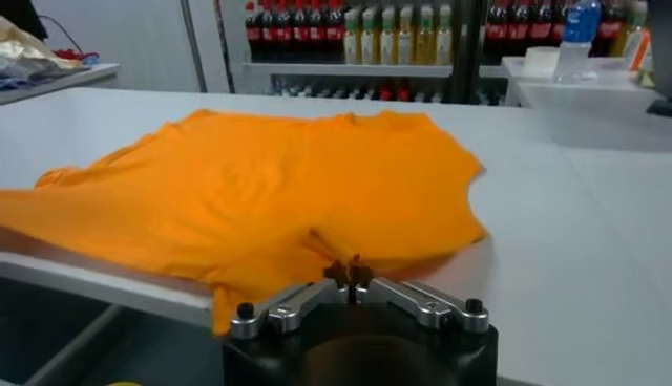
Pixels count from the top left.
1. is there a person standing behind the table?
No, nobody in view
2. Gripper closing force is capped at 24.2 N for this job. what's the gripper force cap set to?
24.2 N
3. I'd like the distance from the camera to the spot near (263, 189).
43.4 cm
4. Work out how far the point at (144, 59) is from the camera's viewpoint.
229.2 cm
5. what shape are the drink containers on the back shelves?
Upright bottles with narrow necks
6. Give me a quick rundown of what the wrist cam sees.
A piece of orange fabric is spread over a white table, with a dark two-jaw gripper at the bottom of the frame. Behind the table are shelves of bottled drinks, some dark with red labels and some yellowish. A few more items sit on white surfaces at the upper left and right.
